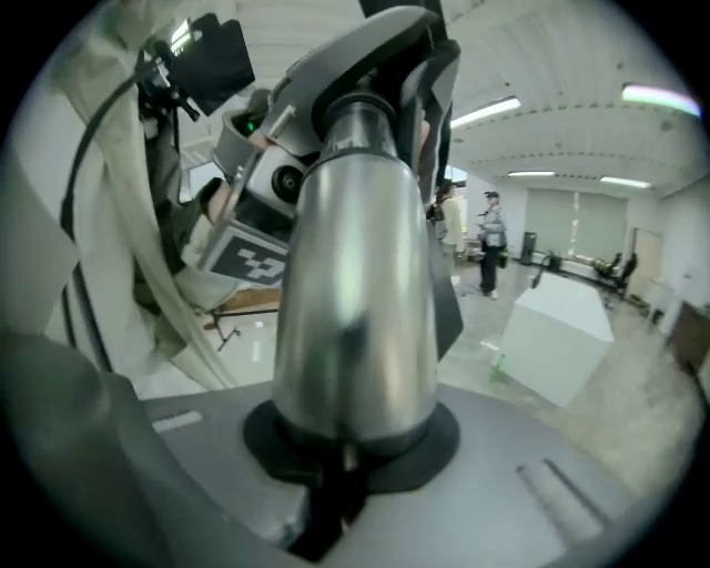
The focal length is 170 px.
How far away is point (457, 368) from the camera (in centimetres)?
110.1

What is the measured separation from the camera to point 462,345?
133.4 centimetres

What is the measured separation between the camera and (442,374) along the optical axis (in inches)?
42.57

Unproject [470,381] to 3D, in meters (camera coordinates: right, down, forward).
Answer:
(0.825, 0.709, 0.974)

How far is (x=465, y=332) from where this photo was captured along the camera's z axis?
150.4 centimetres

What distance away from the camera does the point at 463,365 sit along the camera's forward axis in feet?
3.683

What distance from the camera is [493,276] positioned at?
215.3cm

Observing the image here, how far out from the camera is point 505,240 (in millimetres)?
1939

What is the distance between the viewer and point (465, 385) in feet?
3.119

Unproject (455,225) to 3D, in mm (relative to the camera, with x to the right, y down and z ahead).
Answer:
(1062, -624, 1606)

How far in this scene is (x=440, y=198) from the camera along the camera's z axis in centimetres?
160.4

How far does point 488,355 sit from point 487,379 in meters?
0.291

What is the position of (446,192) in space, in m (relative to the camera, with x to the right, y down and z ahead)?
(0.978, -0.996, 1.572)
